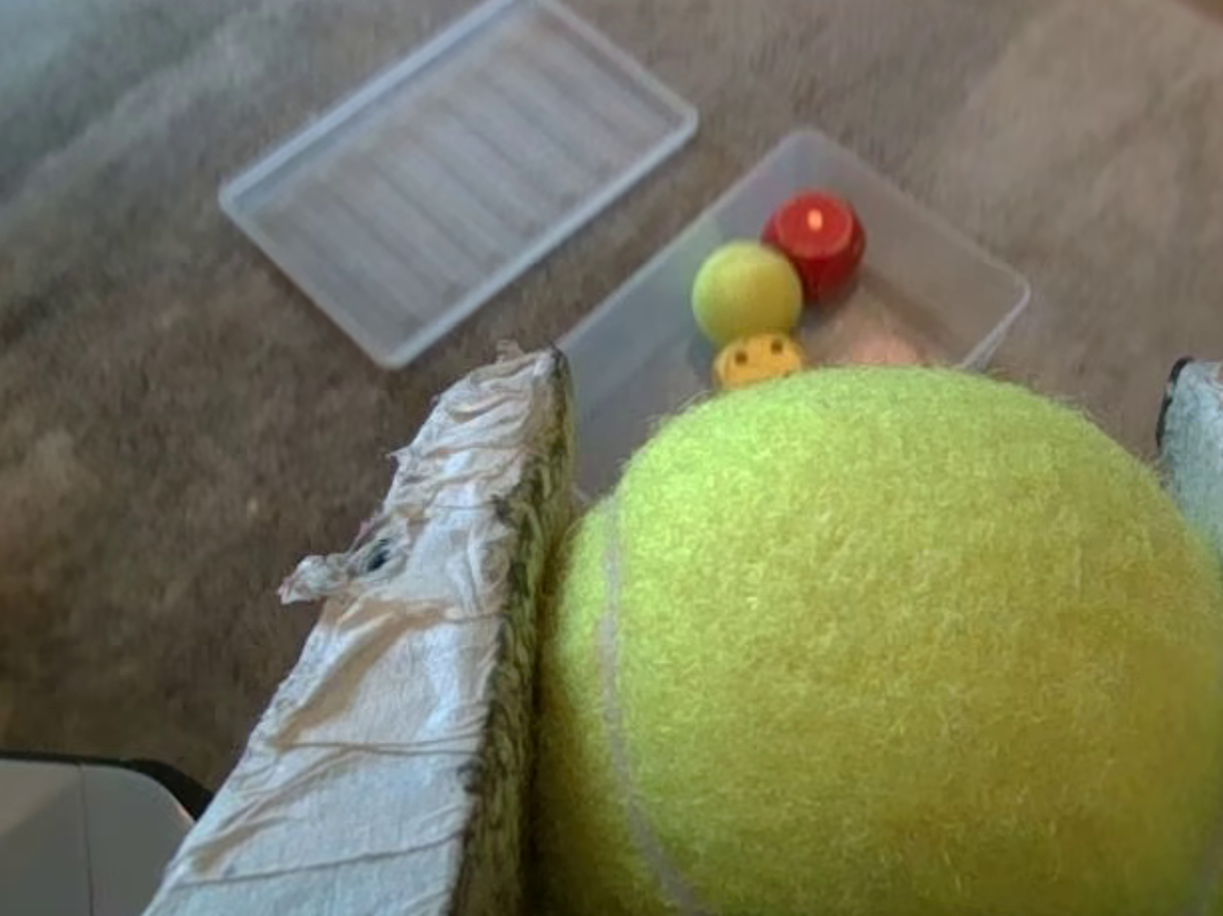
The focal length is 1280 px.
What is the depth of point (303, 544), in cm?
74.7
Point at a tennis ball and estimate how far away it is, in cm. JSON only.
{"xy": [743, 277], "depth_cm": 75.7}
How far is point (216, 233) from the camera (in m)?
0.831
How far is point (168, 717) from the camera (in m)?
0.707
